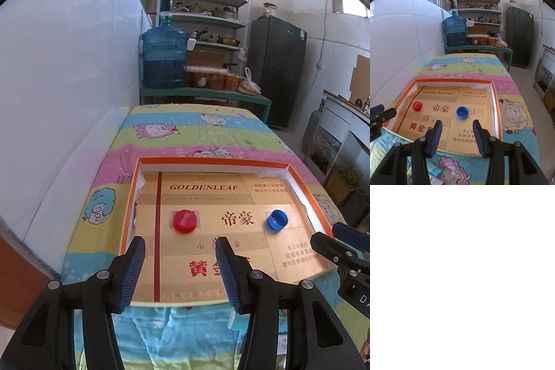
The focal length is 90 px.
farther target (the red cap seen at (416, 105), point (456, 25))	point (456, 25)
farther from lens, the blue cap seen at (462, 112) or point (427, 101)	point (427, 101)
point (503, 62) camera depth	187.0 cm
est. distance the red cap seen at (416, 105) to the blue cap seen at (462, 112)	13.5 cm
